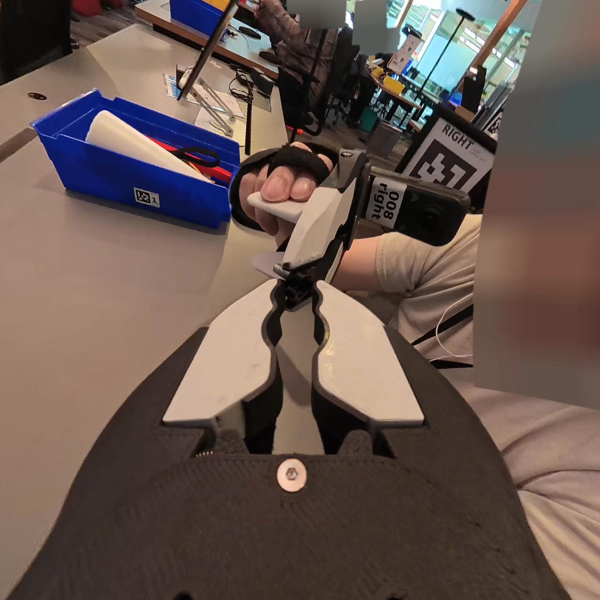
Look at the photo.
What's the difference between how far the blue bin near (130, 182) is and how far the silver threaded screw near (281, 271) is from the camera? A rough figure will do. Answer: 0.30 m
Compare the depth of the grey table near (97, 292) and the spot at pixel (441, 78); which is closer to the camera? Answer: The grey table near (97, 292)
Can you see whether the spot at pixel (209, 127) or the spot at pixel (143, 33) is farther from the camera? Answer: The spot at pixel (143, 33)
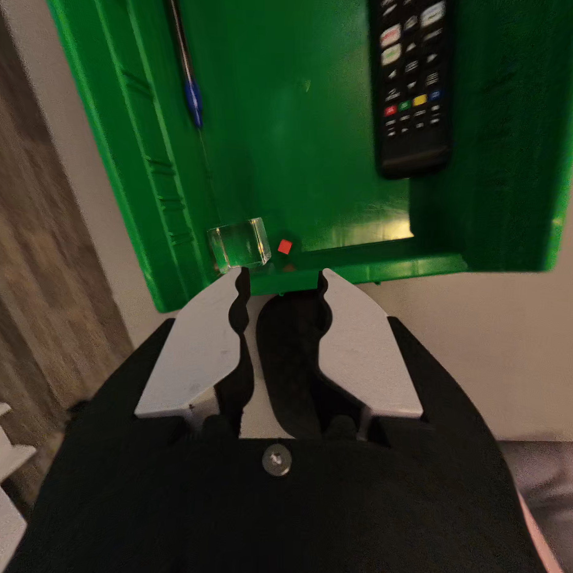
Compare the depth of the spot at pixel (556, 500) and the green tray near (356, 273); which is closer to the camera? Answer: The green tray near (356, 273)
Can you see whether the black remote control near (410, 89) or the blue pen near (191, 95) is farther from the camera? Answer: The blue pen
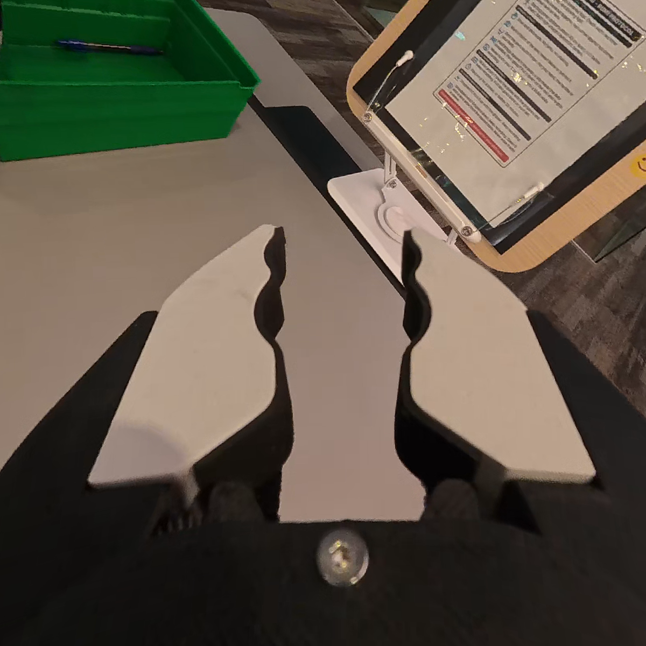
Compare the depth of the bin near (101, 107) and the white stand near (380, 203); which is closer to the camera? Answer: The bin
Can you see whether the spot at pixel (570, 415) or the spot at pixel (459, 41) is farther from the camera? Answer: The spot at pixel (459, 41)
